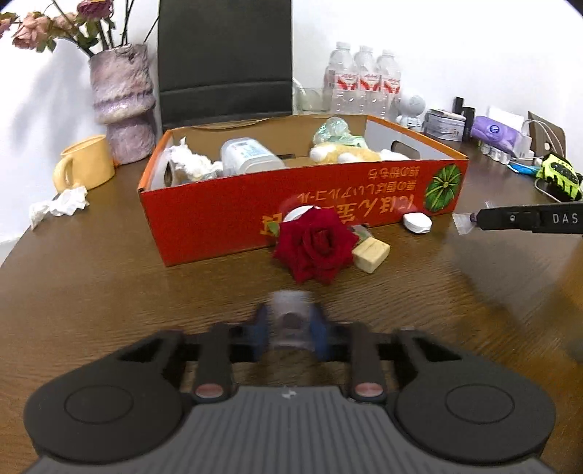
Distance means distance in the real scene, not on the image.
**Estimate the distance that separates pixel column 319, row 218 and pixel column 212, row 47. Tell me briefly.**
Straight line: 420 mm.

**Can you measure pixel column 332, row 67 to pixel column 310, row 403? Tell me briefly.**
Straight line: 652 mm.

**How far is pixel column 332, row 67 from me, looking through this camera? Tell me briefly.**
Roughly 525 mm.

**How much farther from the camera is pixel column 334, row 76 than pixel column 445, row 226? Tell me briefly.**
Approximately 264 mm.

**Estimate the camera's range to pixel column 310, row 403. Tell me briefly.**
55 mm.

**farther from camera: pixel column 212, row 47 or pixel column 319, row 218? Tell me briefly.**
pixel column 212, row 47

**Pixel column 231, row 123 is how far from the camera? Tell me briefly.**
It's roughly 368 mm from the lens.

